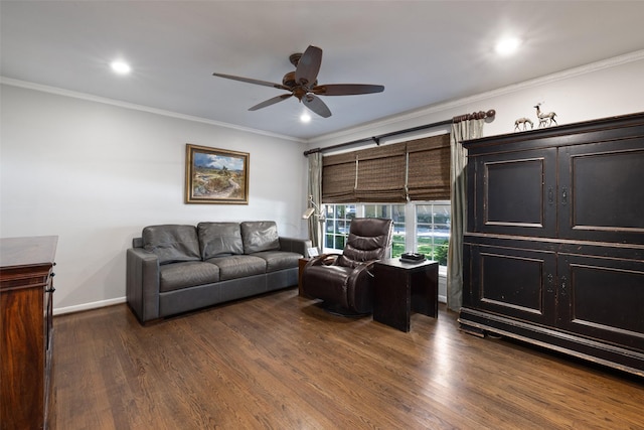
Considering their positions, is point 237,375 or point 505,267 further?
point 505,267

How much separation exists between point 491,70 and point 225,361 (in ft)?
11.4

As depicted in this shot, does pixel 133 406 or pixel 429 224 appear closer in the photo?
pixel 133 406

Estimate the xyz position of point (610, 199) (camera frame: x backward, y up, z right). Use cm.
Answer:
(-212, 11, 213)

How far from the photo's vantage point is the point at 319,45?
231cm

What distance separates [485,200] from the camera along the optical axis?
2.72 metres

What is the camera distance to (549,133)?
2346mm

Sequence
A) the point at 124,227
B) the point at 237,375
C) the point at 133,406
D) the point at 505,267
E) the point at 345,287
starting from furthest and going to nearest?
the point at 124,227 → the point at 345,287 → the point at 505,267 → the point at 237,375 → the point at 133,406

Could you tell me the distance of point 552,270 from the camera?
2.32 m

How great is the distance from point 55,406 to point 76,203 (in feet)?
7.71

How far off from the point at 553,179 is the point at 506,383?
5.34 feet

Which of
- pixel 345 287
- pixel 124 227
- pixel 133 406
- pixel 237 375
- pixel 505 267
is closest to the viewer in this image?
pixel 133 406

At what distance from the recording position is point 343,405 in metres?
1.77

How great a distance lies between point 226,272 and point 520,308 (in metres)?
3.05

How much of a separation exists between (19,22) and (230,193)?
280 cm

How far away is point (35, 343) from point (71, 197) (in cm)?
267

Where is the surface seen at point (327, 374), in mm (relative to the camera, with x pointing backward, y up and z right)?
(-2096, -1165, 41)

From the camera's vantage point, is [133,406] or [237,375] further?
[237,375]

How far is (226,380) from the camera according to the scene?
2.02 m

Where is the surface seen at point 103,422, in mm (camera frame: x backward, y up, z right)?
(-1623, -1176, -1242)

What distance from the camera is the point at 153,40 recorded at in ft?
7.43

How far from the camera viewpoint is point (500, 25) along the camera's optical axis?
2.04m

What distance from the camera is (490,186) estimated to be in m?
2.70
